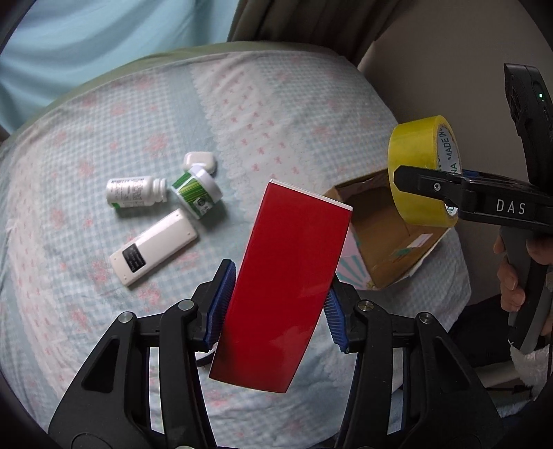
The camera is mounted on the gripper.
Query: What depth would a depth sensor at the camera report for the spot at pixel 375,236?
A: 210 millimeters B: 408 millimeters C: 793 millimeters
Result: B
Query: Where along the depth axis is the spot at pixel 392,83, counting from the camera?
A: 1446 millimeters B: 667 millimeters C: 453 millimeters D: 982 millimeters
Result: B
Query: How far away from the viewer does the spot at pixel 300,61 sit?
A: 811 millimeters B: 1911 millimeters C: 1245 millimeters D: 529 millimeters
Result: D
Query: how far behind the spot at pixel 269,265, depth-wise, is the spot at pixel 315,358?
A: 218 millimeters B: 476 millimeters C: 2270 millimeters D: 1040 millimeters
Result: A
